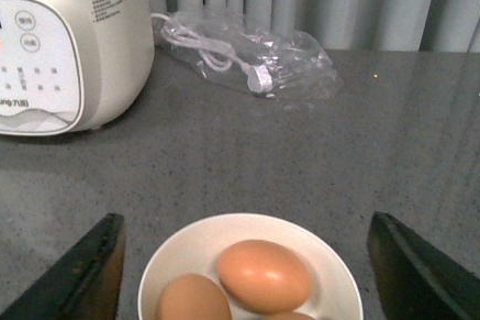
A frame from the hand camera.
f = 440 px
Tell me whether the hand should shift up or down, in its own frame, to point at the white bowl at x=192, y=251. down
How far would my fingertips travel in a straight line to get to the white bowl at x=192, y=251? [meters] 0.182 m
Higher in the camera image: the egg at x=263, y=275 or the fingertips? the fingertips
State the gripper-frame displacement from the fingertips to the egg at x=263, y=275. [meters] right: 0.026 m / down: 0.131 m / forward: 0.101 m
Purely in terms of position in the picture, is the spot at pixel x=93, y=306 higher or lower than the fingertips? lower
